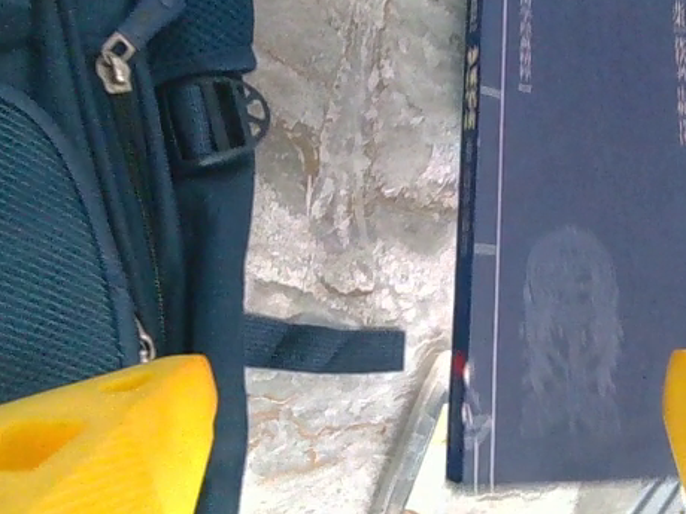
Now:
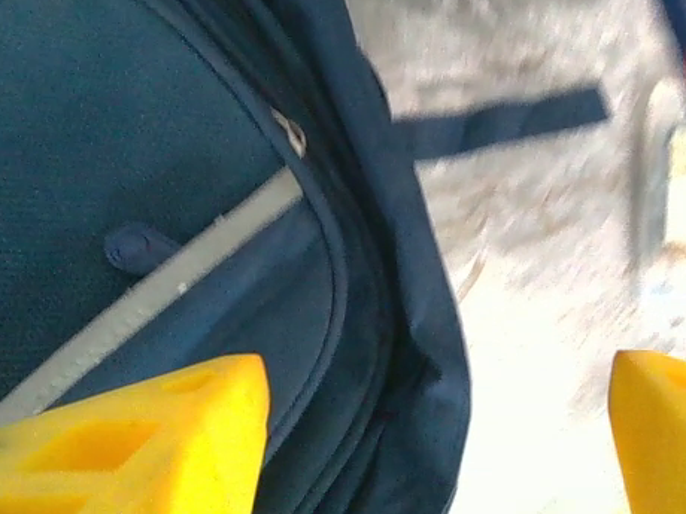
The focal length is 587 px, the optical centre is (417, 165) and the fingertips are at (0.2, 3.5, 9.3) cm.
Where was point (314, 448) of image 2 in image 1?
out of view
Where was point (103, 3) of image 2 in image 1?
[16, 137]
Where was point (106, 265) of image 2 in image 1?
out of view
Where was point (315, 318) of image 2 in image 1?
out of view
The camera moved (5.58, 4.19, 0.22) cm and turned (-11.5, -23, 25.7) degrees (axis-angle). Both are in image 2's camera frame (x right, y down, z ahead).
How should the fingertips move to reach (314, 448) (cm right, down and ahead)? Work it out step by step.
Same point in image 1: out of view, so can't triangulate
Depth: about 17.2 cm
Right of the camera = (x - centre x) * depth / focal length = (314 - 417) * 17.2 / 587 = -3.0 cm
Down from the camera = (y - centre y) * depth / focal length = (448 - 165) * 17.2 / 587 = 8.3 cm
From the fingertips = (right, down, depth) - fingertips = (-3.0, 8.3, 17.2) - (0.2, 3.5, 9.3) = (-3.2, 4.8, 7.9) cm
Is that point where the fingertips would close? no
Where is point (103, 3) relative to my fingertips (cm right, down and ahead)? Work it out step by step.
Same point in image 1: (16, 137)
Lens distortion: small
Corrected for the turn = (16, 137) rotated by (11.5, 23, -25.7) degrees = (291, 137)
Parallax in x = 291 - 103 = 188 px
Pixels from centre = 291 - 417 = -126 px
Depth = (focal length * move right - pixels from centre * move ahead) / parallax = (587 * 5.58 - (-126) * 0.22) / 188 = (3275.46 - (-27.72)) / 188 = 3303.18 / 188 = 17.6 cm
Right of the camera = (x - centre x) * depth / focal length = (103 - 417) * 17.6 / 587 = -9.4 cm
Down from the camera = (y - centre y) * depth / focal length = (3 - 165) * 17.6 / 587 = -4.9 cm
From the fingertips = (right, down, depth) - fingertips = (-9.4, -4.9, 17.6) - (0.2, 3.5, 9.3) = (-9.6, -8.4, 8.3) cm
Is that point where the fingertips would close? no
